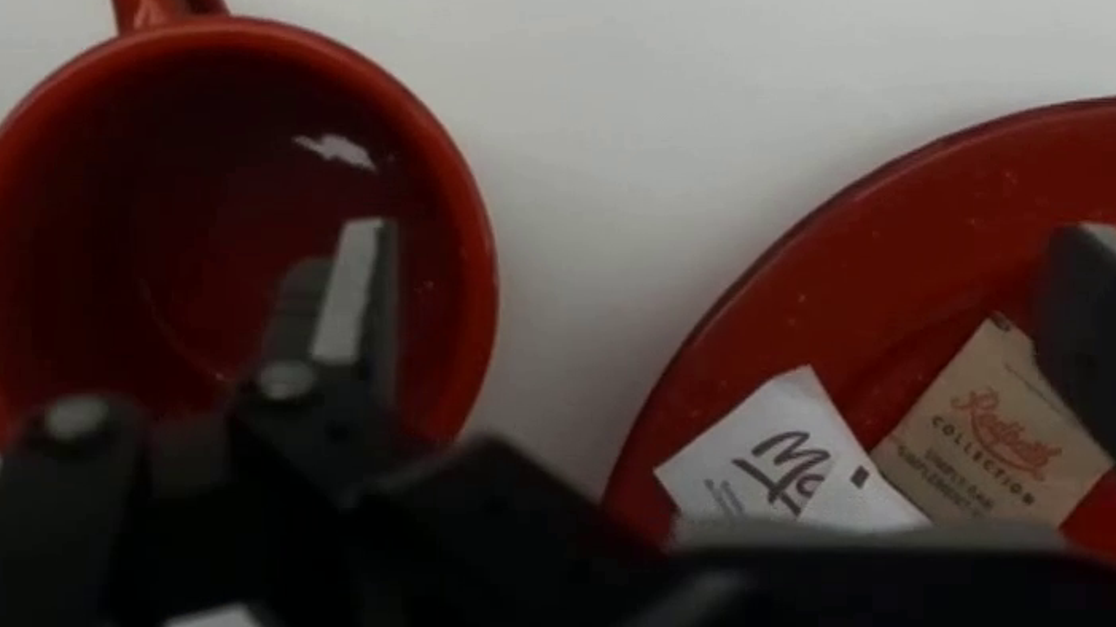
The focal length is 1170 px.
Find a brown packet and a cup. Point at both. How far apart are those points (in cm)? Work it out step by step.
Brown packet: at (989, 454), depth ~ 26.7 cm
Cup: at (182, 164), depth ~ 27.1 cm
Offset across the image ~ 19.7 cm
Depth offset = 27.1 - 26.7 = 0.4 cm
Total distance = sqrt(offset across the image**2 + depth offset**2) = sqrt(19.7**2 + 0.4**2) = 19.7 cm
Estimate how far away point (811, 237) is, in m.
0.250
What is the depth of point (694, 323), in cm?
27.4
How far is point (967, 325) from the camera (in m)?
0.269
